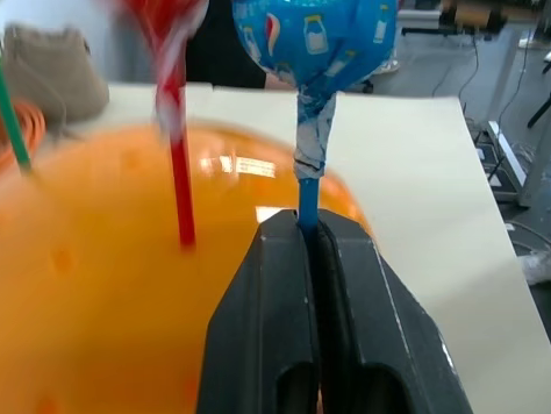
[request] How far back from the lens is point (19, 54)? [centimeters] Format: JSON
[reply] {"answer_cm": 62.0}
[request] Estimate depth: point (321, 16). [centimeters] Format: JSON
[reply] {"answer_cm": 9.0}
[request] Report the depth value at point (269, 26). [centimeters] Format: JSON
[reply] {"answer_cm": 9.3}
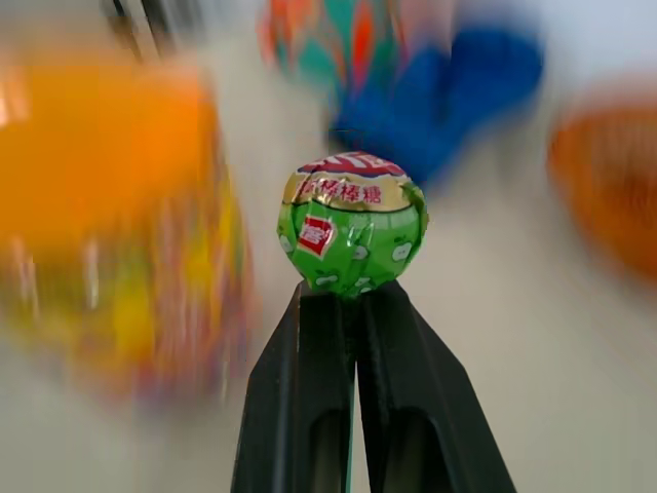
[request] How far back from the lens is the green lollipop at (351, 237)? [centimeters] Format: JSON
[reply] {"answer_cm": 6.8}
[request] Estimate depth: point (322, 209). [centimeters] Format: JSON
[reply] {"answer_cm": 6.9}
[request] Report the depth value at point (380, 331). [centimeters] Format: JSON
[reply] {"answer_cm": 6.7}
